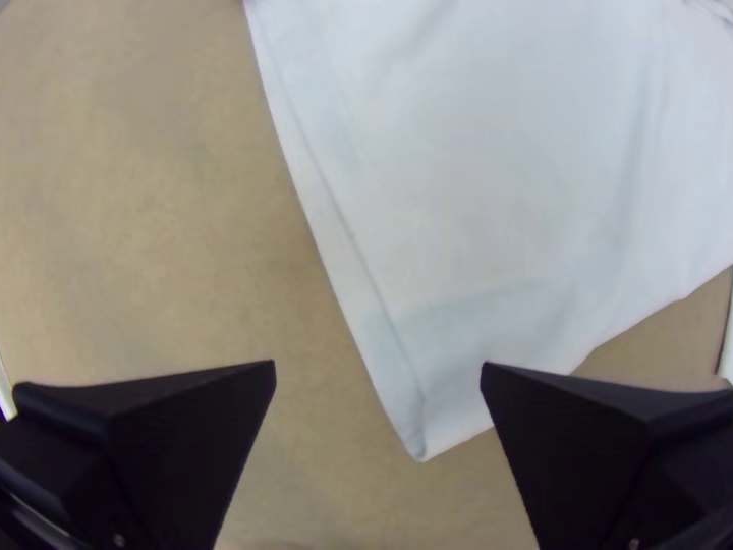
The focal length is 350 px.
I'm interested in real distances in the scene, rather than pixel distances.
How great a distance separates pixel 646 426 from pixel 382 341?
0.15m

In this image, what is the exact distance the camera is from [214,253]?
17.4cm

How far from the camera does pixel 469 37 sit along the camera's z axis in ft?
0.53

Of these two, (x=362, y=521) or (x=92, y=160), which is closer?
(x=92, y=160)

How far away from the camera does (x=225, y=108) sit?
164mm

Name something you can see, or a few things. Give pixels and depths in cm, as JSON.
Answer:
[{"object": "shirt", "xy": [512, 203], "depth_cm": 17.5}]

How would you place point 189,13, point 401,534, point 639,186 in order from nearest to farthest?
point 189,13
point 639,186
point 401,534

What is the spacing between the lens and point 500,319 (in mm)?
183

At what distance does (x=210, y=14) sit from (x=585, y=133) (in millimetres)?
241

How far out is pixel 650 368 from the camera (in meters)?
0.19

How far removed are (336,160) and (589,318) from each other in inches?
6.91

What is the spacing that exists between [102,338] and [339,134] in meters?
0.19

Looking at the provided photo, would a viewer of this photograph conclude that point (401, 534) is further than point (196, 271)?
Yes

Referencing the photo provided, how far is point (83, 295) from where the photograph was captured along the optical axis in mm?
173

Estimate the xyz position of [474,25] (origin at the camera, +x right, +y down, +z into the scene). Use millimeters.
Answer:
(62, -146, 161)

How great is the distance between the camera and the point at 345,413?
18.7 cm

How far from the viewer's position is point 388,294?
179 millimetres

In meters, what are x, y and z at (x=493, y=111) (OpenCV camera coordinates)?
(0.069, -0.090, 0.168)
